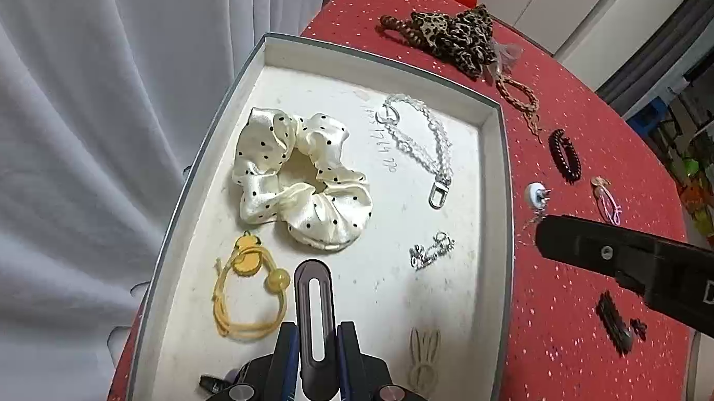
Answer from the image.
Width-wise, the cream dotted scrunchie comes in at 8.5 centimetres.
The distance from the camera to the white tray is 20.7 centimetres.
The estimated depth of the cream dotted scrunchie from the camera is 18.7 centimetres.
